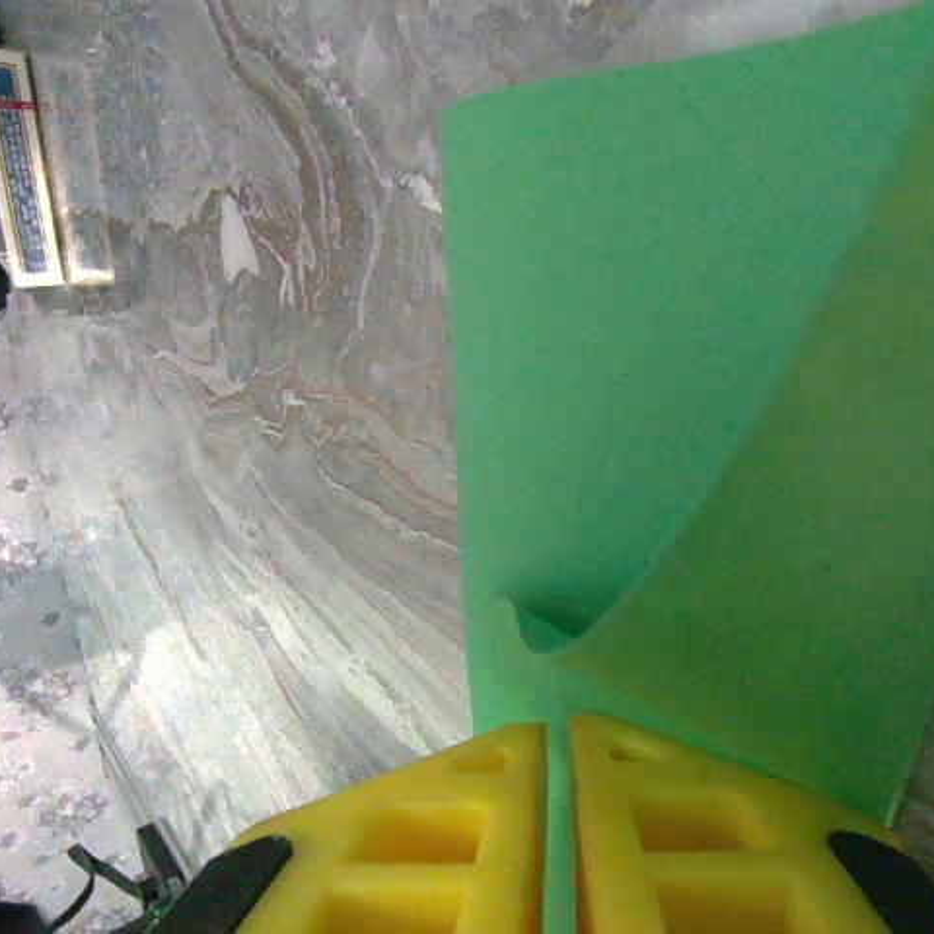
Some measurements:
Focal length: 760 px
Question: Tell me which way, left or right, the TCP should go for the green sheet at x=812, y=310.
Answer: right

